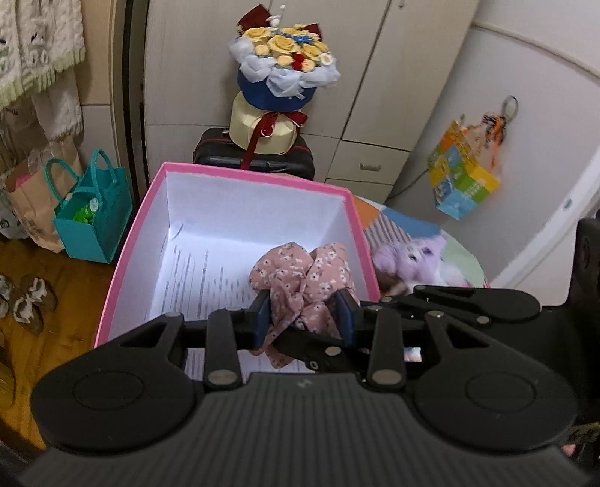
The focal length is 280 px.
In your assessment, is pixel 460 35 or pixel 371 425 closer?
pixel 371 425

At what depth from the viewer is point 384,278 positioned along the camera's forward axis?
1.180 ft

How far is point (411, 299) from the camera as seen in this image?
0.539 feet

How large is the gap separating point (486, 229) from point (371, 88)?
2.007 ft

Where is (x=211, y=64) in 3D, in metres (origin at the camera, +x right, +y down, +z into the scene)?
(-0.275, -0.502, 0.708)

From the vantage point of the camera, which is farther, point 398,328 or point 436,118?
point 436,118

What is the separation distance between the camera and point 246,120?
68.2 cm

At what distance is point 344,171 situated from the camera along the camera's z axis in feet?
3.757

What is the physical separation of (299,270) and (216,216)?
0.653ft

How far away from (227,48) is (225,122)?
0.260 m

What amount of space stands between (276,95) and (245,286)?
1.458 ft

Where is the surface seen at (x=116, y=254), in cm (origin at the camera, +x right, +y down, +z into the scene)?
(-74.0, 9.3, 93.1)

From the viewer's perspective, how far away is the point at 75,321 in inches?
29.43

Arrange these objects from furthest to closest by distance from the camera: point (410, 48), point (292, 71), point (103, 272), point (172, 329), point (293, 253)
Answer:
point (103, 272)
point (410, 48)
point (292, 71)
point (293, 253)
point (172, 329)

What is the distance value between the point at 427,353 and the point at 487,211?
33.82 inches

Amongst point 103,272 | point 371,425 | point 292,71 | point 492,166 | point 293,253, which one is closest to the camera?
point 371,425

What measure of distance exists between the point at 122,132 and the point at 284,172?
0.722 meters

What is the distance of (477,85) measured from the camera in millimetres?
762

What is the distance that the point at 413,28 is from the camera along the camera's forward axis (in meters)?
0.711

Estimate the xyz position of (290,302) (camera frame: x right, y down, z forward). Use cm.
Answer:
(-0.7, 3.6, 14.0)

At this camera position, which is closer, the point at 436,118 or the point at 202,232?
the point at 202,232

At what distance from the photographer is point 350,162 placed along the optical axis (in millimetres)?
1114

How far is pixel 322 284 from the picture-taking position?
0.148 metres
